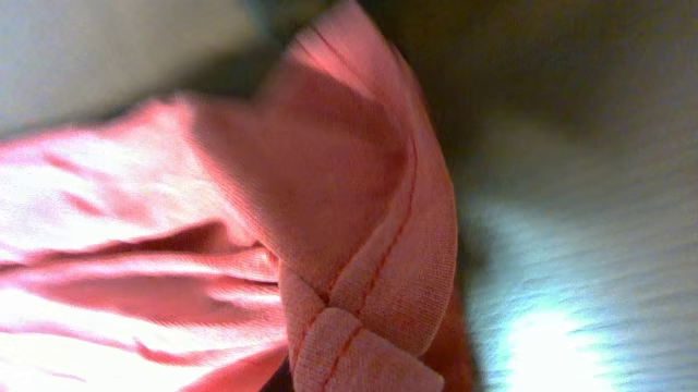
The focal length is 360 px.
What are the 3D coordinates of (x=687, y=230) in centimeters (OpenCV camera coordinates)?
(9.6, 1.0, 9.9)

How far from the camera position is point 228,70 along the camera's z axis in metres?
0.14

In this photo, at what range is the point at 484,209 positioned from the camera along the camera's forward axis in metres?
0.12

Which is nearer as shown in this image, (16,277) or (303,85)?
(303,85)

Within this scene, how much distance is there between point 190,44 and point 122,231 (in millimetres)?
106

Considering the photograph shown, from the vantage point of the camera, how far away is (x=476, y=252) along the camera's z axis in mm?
124

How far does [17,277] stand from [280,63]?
0.23m

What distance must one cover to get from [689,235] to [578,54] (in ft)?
0.20

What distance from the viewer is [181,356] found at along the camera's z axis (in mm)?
183

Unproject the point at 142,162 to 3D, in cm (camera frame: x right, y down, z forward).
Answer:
(-9.8, -1.5, 17.0)

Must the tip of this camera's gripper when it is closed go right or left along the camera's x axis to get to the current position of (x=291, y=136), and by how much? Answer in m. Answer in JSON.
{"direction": "left", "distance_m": 0.020}

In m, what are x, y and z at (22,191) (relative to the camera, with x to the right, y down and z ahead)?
(-0.194, -0.002, 0.210)

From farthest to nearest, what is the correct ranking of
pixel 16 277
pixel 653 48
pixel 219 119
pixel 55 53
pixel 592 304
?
pixel 16 277 → pixel 55 53 → pixel 219 119 → pixel 592 304 → pixel 653 48

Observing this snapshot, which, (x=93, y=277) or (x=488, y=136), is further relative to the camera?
(x=93, y=277)

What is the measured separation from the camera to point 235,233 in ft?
0.53

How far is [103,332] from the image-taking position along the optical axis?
0.656ft

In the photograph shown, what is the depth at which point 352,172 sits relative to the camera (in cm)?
12.6

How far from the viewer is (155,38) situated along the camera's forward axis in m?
0.15

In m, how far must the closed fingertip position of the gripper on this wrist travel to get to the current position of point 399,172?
0.05

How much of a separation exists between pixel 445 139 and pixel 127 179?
0.16 metres

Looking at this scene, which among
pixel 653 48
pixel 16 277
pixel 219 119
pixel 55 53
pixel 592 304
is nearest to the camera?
pixel 653 48

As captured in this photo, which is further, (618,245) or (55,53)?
(55,53)

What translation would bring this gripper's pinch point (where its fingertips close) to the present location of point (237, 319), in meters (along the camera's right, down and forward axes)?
(-0.050, 0.023, 0.068)

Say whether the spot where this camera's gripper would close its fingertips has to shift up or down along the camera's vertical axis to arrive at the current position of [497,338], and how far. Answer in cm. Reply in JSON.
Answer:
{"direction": "down", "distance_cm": 1.8}

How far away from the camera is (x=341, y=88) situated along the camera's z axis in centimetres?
12.6
